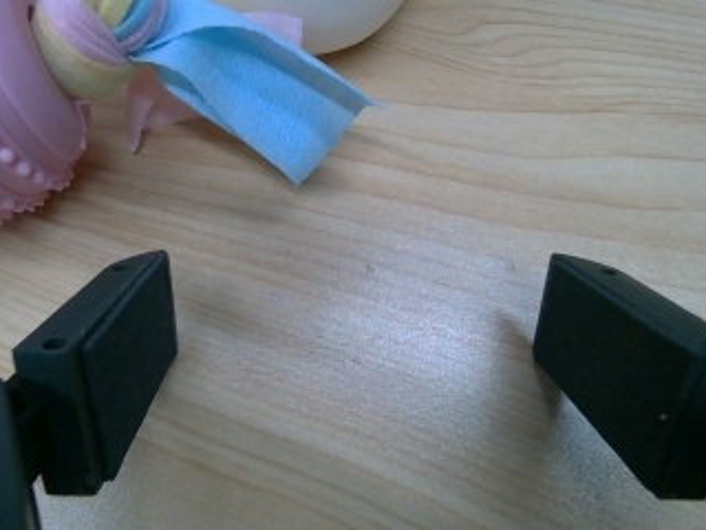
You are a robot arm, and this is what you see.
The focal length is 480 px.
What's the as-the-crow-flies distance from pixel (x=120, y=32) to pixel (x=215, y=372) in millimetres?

~70 millimeters.

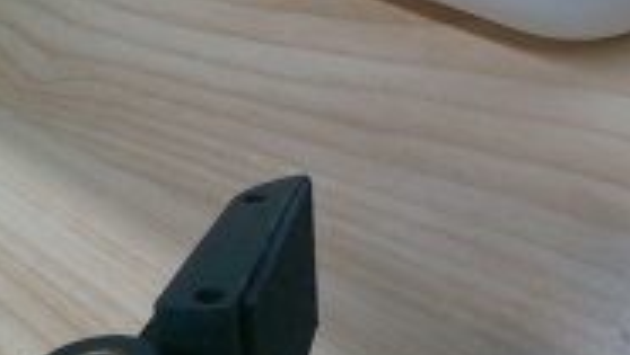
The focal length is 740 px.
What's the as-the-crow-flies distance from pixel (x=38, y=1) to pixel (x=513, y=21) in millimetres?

~127 millimeters.

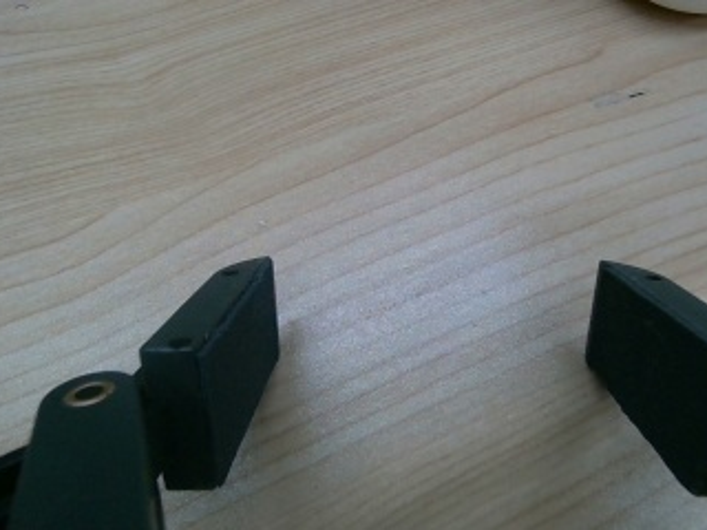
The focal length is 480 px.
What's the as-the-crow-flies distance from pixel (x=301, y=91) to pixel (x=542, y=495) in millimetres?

~125 millimeters.

